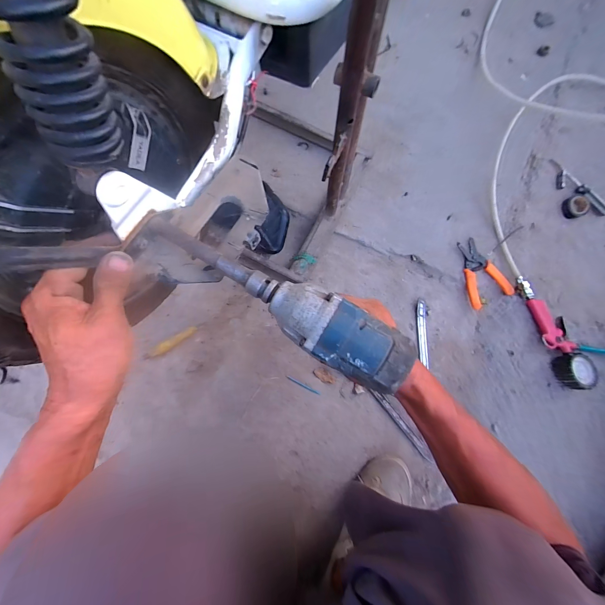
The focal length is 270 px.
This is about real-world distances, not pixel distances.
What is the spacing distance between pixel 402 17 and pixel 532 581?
1.095 metres

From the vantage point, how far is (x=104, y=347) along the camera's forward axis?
21.4 cm

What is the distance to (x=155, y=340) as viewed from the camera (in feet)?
1.861

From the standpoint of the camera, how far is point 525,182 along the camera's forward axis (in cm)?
65.2

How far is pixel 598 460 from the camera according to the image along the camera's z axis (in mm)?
556

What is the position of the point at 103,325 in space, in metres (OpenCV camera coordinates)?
(-0.159, 0.019, 0.215)

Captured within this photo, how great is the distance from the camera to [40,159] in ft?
0.662

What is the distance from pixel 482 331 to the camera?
59.9cm

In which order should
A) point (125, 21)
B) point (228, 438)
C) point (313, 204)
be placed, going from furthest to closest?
point (313, 204) → point (228, 438) → point (125, 21)

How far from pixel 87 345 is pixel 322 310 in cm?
18.2

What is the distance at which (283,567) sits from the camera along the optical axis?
475 millimetres

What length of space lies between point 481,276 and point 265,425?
1.863 ft

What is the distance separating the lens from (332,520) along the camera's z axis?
0.507 meters

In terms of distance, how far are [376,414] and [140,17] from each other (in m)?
0.629

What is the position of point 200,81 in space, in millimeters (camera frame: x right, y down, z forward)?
(-106, -231, 281)

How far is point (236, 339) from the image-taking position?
57.5cm

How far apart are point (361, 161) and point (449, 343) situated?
45.8cm

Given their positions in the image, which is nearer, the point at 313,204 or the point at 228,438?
the point at 228,438

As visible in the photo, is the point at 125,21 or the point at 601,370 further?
the point at 601,370

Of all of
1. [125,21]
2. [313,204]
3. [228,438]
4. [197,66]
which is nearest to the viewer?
[125,21]

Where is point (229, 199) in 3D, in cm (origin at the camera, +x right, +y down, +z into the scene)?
(-7.7, -10.9, 28.6)

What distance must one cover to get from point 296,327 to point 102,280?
168 mm

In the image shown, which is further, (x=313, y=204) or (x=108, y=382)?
(x=313, y=204)
